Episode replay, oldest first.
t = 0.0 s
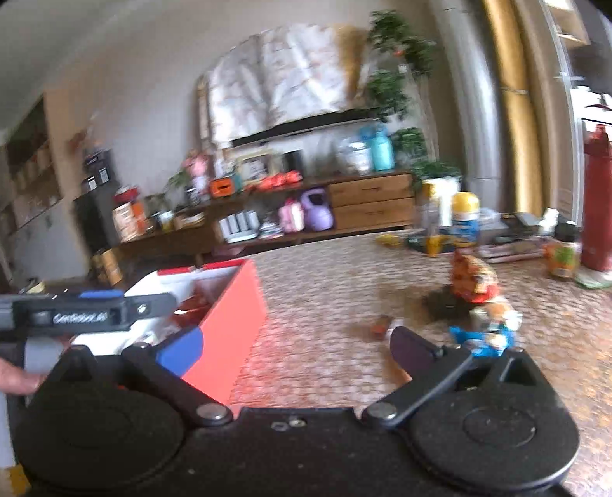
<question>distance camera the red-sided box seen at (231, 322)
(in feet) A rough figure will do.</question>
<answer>Estimated at 1ft.</answer>
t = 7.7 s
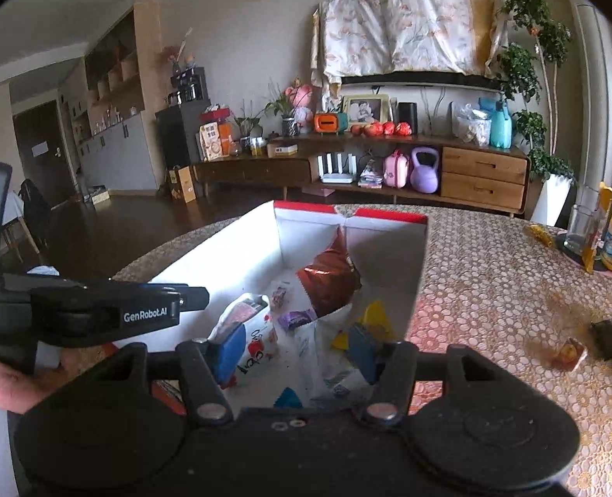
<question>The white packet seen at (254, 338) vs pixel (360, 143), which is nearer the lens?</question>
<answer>The white packet seen at (254, 338) is closer.</answer>
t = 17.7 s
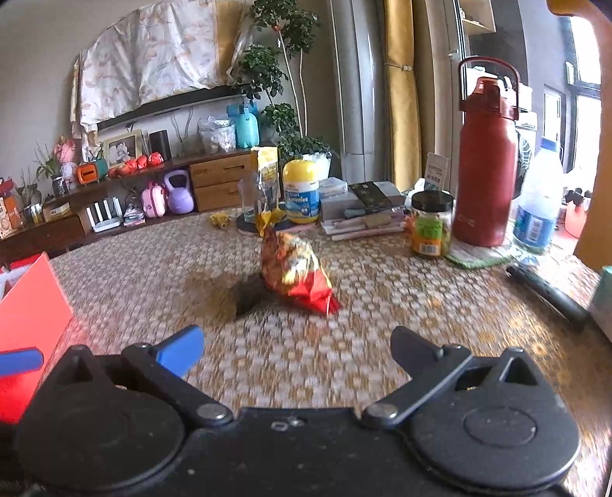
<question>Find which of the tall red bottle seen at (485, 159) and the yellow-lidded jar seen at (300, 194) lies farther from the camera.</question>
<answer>The yellow-lidded jar, it's more distant.</answer>
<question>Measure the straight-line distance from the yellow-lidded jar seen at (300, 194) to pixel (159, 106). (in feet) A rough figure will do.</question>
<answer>I'd say 5ft.</answer>
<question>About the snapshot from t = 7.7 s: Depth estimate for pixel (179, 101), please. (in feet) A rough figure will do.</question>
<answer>That's 8ft.</answer>
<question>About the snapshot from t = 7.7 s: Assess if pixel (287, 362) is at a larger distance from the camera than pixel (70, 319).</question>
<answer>yes</answer>
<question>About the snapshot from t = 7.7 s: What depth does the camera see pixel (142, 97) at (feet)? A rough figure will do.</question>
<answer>Close to 8ft.</answer>
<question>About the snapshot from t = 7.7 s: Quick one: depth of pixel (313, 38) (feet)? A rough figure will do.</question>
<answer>It's 5ft away.</answer>
